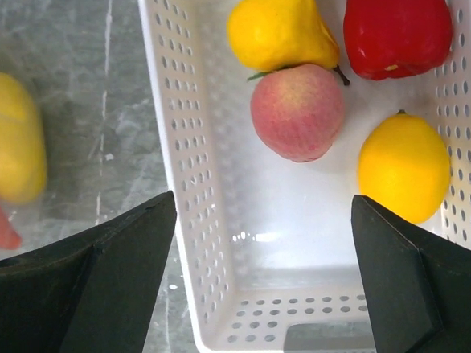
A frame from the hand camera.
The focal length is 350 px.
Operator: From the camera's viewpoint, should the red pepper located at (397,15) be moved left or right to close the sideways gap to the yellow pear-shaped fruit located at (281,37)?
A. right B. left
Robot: B
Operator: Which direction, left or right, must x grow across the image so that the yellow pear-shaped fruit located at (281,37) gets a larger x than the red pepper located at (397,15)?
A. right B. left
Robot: B
